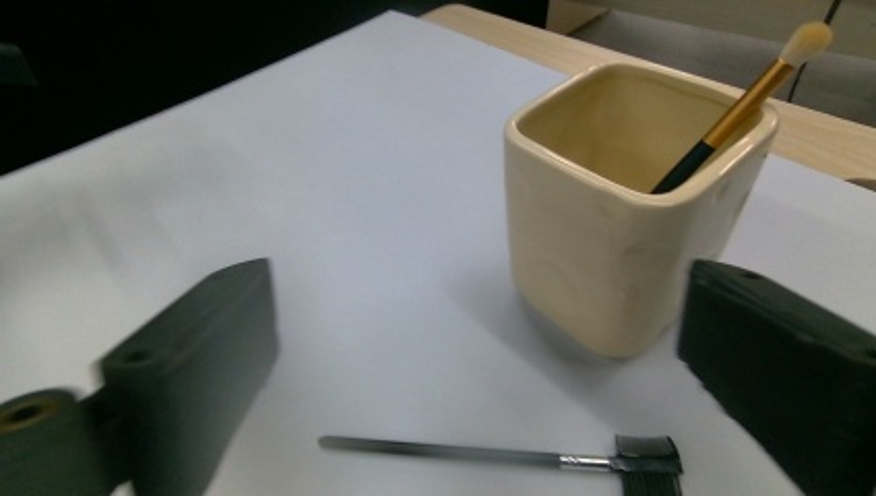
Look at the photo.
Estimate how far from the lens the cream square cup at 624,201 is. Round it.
about 6 in
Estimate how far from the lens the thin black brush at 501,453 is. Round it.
about 8 in
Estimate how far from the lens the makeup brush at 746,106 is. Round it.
about 7 in
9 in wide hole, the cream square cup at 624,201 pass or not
yep
